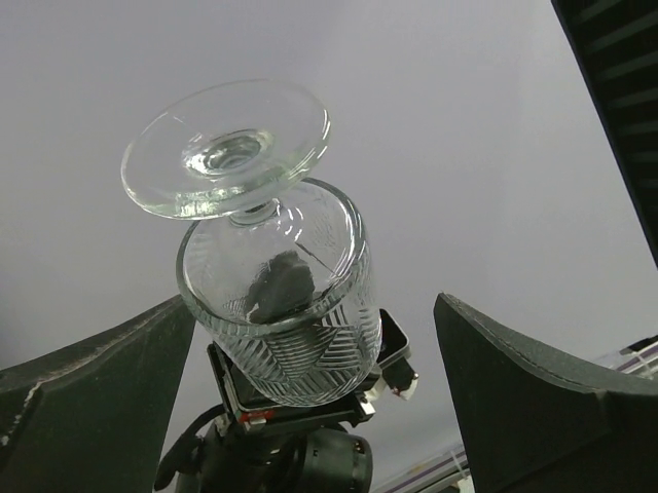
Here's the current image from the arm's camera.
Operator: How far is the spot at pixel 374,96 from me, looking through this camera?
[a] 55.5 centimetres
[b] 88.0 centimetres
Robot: [a]
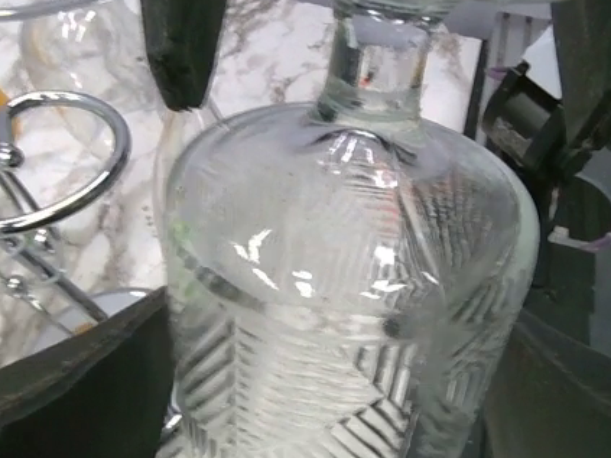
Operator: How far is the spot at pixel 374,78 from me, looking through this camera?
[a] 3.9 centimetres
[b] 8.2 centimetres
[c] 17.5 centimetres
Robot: [b]
